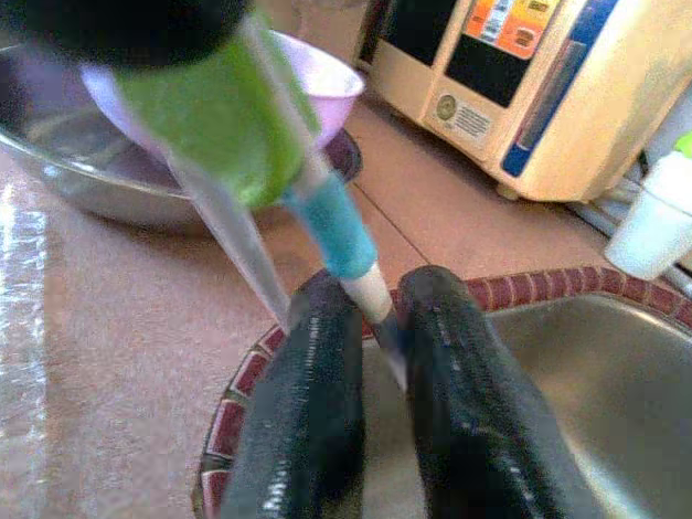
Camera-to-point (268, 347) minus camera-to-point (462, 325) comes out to 3.4 inches.
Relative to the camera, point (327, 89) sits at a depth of 10.3 inches.
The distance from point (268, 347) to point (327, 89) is 6.7 inches.
